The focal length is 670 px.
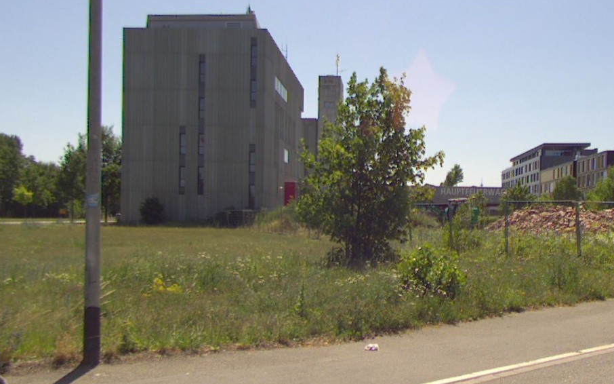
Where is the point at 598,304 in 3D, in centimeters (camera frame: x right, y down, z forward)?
(506, 187, 1119)

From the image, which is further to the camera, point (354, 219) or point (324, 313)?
point (354, 219)

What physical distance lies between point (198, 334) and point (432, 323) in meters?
3.55

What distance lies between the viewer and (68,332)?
24.3 feet

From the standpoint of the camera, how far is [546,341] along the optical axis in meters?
8.19

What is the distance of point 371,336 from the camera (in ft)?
28.1

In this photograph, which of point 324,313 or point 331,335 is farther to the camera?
point 324,313

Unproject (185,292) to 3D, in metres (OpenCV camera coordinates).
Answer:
(-1.93, 1.56, 10.95)

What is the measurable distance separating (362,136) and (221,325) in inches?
390

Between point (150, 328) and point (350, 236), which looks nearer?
point (150, 328)

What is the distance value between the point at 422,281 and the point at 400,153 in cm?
794

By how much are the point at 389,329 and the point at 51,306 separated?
4.67 meters

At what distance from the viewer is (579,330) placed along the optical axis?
8.96 metres

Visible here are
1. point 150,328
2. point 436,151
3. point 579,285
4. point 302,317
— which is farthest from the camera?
point 436,151

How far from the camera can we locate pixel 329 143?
17888 millimetres

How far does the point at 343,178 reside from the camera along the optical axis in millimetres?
18906

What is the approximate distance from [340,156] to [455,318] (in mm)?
8959

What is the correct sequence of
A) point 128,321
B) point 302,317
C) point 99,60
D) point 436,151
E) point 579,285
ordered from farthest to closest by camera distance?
point 436,151 → point 579,285 → point 302,317 → point 128,321 → point 99,60

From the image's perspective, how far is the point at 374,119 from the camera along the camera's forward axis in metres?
17.6

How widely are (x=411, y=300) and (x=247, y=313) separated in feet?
7.42

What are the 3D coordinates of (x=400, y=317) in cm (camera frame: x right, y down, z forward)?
(127, 163, 896)

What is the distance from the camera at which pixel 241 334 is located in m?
7.86

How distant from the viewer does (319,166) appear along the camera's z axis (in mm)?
18610
